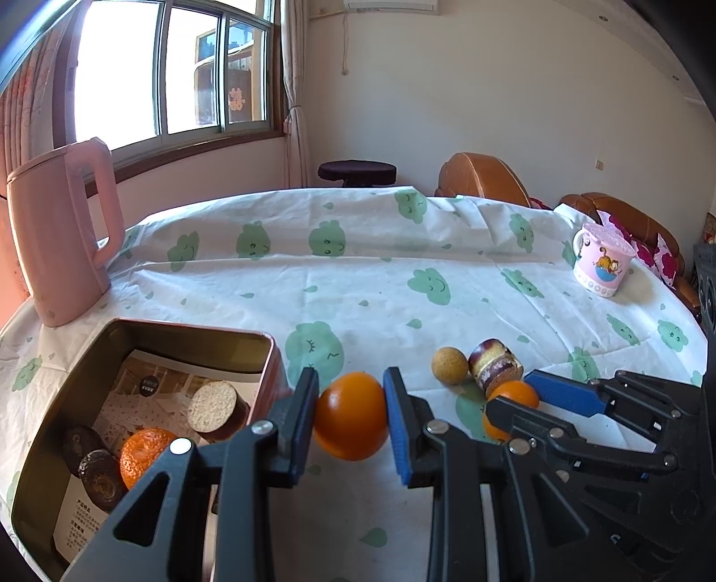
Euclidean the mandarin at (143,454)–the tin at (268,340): 9.8 centimeters.
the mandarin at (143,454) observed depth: 9.1 centimeters.
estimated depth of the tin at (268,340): 15.0 centimeters.
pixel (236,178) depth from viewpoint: 152.2 centimeters.
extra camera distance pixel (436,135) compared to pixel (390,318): 169.1 centimeters.
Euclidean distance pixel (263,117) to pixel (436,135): 144.2 centimeters.
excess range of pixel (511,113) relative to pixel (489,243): 127.0 centimeters.
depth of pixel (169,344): 16.7 centimeters.
